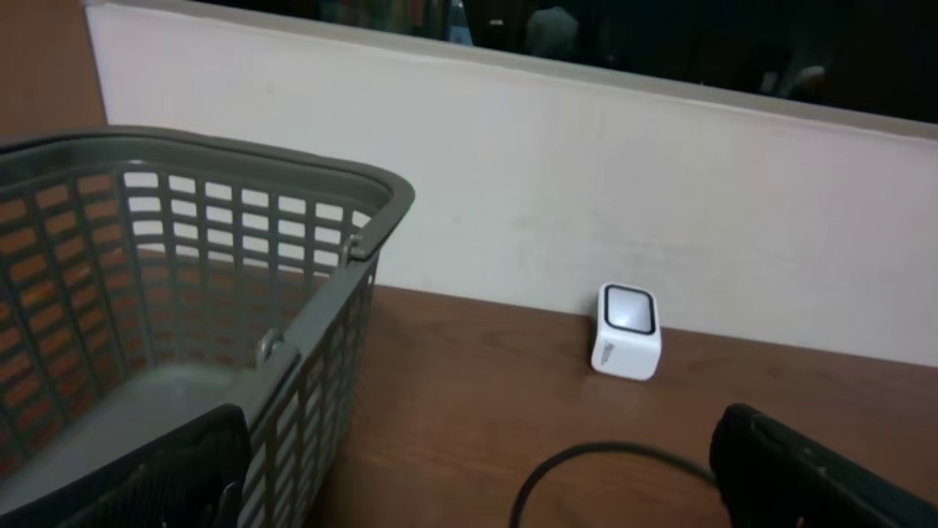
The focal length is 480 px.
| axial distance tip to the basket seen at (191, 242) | 34 cm |
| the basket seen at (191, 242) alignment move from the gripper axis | left 27 cm, down 11 cm |
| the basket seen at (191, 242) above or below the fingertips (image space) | above |
